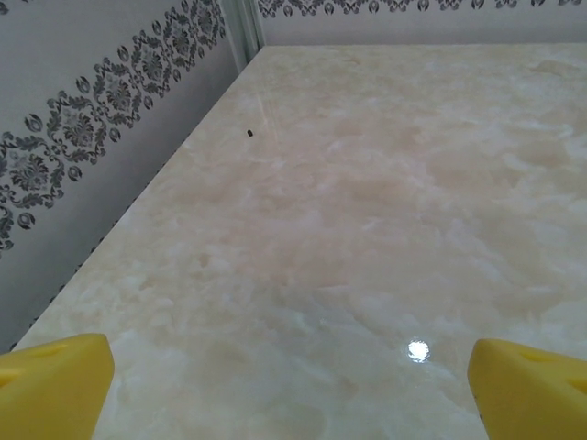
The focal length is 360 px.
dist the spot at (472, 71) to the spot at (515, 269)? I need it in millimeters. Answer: About 263 millimeters
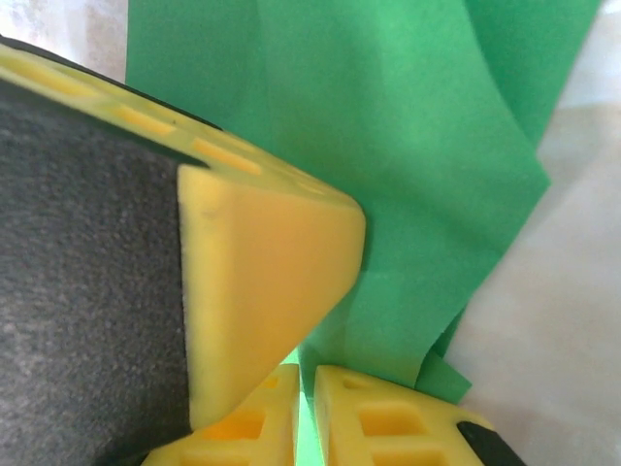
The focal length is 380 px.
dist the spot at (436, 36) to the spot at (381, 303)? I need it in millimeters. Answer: About 49 millimeters
